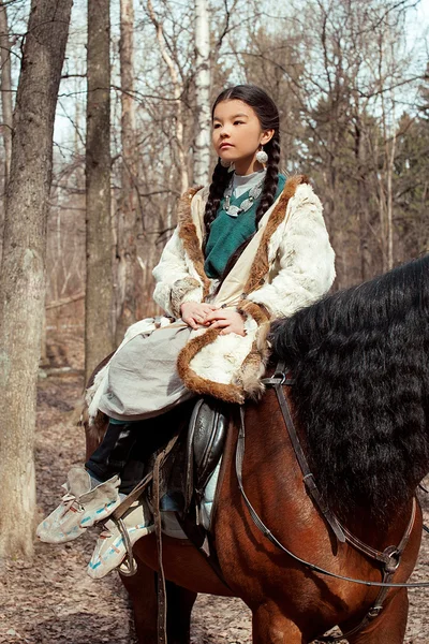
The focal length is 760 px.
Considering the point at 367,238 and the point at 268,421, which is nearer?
the point at 268,421

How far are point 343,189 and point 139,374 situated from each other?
19.2 m

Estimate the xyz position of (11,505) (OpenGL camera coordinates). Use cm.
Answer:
(-164, -148, -613)

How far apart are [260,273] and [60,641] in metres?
3.14

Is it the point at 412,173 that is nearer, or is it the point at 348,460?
the point at 348,460

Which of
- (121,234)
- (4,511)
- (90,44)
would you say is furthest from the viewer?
(121,234)

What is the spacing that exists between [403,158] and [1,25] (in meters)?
15.1

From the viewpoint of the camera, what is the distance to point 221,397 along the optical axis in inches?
110

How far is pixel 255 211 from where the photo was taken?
3176mm

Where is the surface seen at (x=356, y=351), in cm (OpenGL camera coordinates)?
(48, -10, -254)

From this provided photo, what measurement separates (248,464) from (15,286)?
384 centimetres

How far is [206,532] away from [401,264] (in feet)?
4.21

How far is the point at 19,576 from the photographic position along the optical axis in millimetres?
5859

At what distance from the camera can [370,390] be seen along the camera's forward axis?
2.49 meters

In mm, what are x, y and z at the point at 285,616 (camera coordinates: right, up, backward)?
(254, -1048, -2699)

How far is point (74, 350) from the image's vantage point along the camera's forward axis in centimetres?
2375

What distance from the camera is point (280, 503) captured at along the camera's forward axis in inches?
105

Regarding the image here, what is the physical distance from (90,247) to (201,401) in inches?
314

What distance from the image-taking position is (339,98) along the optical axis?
16.9 metres

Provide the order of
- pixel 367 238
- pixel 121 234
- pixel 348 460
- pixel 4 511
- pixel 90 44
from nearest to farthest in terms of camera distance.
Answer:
pixel 348 460
pixel 4 511
pixel 90 44
pixel 121 234
pixel 367 238

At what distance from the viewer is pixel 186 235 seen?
10.8 feet

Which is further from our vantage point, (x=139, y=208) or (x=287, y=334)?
(x=139, y=208)

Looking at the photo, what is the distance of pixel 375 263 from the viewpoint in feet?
73.9
